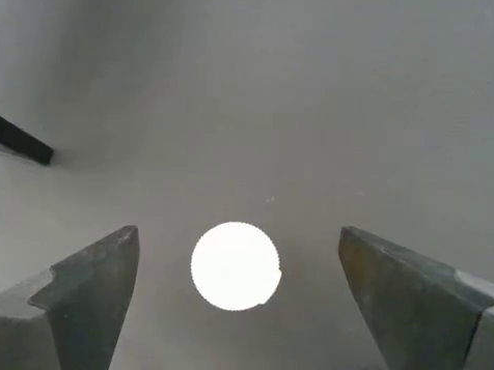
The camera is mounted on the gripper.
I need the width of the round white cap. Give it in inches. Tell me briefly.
Just about 1.1in.

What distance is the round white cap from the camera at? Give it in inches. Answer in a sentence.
It's 4.1in away.

